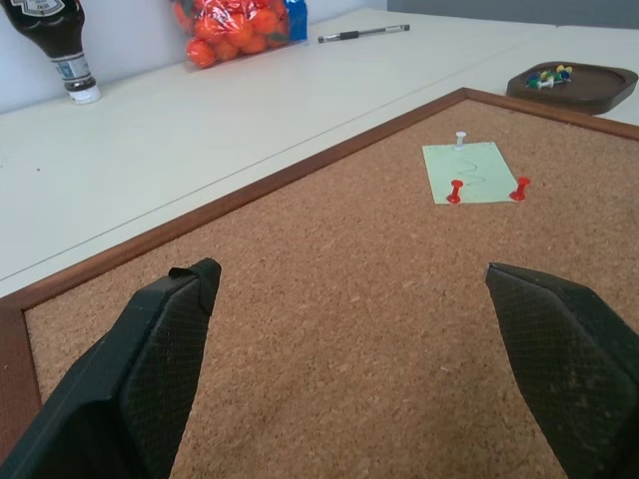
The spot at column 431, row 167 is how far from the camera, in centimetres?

26.0 centimetres

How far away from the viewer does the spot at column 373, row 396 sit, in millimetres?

141 millimetres

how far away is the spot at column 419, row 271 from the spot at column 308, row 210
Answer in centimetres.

8.3 centimetres

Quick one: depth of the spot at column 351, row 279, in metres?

0.187 metres

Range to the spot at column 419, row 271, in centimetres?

18.6 centimetres

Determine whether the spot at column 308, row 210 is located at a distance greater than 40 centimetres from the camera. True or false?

false

